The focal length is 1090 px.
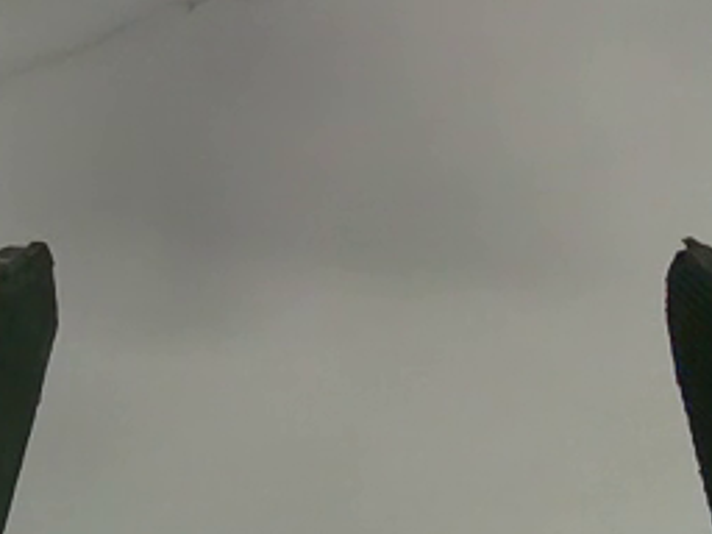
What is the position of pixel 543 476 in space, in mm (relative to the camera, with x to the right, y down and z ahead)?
(42, 47, 253)

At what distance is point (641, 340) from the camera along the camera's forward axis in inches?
10.23

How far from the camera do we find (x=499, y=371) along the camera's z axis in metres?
0.25

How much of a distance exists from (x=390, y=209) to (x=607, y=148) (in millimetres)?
56

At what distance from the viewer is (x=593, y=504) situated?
25.4 centimetres

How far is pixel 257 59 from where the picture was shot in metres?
0.25

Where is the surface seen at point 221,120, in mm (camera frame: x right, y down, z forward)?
(-31, -34, 249)

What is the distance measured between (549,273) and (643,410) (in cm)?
3.8

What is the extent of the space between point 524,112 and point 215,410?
0.10 meters

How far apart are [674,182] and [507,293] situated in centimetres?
5.1

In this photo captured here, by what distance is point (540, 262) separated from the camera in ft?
0.85

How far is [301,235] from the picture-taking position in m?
0.25

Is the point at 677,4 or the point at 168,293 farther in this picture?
the point at 677,4

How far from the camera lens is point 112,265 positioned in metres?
0.24

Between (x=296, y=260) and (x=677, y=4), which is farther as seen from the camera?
(x=677, y=4)

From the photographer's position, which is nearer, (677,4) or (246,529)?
(246,529)

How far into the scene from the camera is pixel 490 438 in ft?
0.83

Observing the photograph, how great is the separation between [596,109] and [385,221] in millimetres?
60

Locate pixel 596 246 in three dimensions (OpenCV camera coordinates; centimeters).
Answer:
(5.7, -0.5, 26.0)

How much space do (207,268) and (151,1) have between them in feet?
0.21

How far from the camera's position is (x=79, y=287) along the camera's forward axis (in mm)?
241
